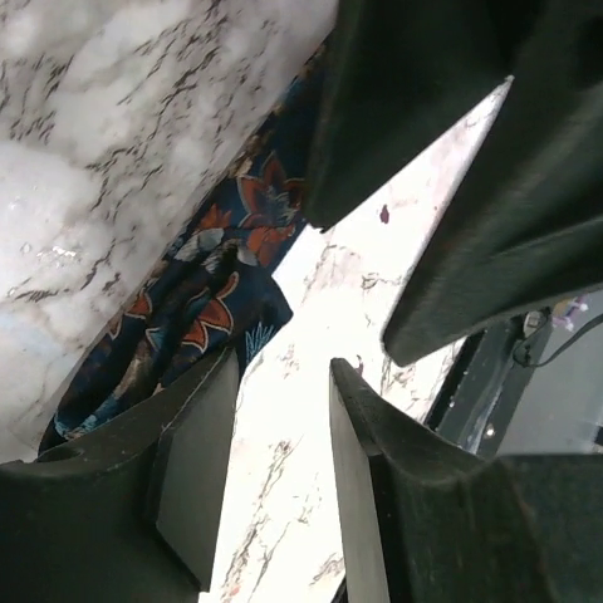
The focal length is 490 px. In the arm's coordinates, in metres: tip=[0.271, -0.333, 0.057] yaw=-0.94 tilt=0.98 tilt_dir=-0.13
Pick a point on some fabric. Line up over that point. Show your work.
Fabric: pixel (211, 295)
Spot straight below the gripper: (199, 343)
Gap right in the picture ≈ -0.009 m, after correcting for the viewing angle (in raw pixels, the point is right of the landing spot)
Gap up in the picture ≈ 0.021 m
Picture right, in the arm's axes = (cos(yaw), sin(yaw)) = (cos(-0.94), sin(-0.94)) = (0.590, -0.808)
Picture up, in the arm's axes = (-sin(yaw), cos(yaw)) = (0.808, 0.590)
Move = gap right · picture right + gap up · picture up = -0.009 · (0.590, -0.808) + 0.021 · (0.808, 0.590) = (0.012, 0.020) m
Goal = tip + move = (0.271, -0.333) + (0.012, 0.020) = (0.283, -0.313) m
Distance to move = √(0.012² + 0.020²) = 0.023 m
Lined up before moving (within 0.02 m)? 0.023 ≥ 0.02, so no
